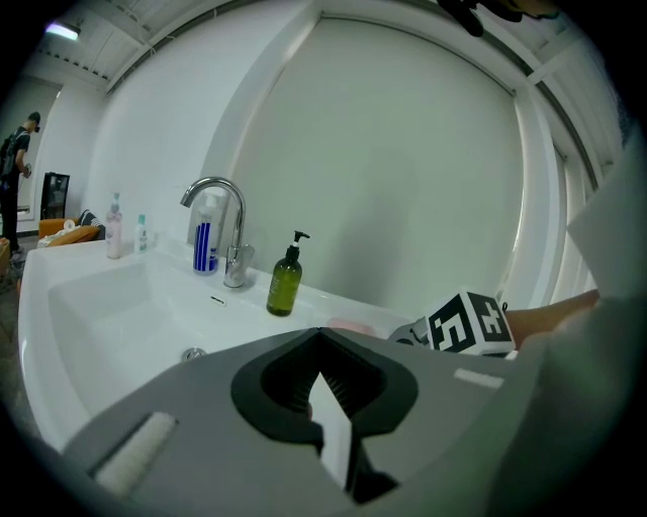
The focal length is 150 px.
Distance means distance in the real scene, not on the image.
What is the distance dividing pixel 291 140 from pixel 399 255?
2.073 ft

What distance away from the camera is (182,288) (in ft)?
1.062

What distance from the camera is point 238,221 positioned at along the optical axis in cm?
33.5

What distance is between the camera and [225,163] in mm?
500

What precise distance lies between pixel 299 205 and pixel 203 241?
35.1 cm

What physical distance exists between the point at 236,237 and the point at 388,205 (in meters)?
0.525

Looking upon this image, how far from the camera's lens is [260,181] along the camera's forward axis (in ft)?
1.820

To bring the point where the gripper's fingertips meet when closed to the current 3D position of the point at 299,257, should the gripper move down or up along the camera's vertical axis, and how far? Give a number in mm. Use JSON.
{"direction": "up", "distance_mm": 45}

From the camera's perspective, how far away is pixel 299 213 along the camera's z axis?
0.565 meters

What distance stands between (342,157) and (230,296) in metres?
0.591

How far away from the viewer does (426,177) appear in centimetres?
50.6

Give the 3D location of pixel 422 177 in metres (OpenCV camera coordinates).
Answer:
(0.407, -0.316, 0.507)

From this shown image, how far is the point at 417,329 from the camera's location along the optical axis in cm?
15.4

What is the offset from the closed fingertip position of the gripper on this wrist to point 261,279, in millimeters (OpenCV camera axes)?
(-172, 12, 295)

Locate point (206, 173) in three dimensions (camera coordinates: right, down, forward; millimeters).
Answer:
(-404, -295, 431)

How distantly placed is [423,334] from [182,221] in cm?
71.0

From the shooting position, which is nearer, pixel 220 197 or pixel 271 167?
pixel 220 197

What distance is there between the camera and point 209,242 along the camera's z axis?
0.345 m

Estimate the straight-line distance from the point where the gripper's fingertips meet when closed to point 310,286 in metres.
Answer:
0.505

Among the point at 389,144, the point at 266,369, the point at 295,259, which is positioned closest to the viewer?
the point at 266,369

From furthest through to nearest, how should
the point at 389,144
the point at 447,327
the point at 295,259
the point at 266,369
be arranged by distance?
the point at 389,144 > the point at 295,259 > the point at 447,327 > the point at 266,369

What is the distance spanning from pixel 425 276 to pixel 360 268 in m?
0.291

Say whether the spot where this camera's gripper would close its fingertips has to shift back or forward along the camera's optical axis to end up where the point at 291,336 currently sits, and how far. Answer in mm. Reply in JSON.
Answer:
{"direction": "back", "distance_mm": 21}

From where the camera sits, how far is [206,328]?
0.318m

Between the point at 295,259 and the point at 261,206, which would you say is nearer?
the point at 295,259

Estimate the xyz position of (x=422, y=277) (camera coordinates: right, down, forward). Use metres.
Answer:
(0.430, 0.091, 0.575)

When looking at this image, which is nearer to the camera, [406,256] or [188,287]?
[188,287]
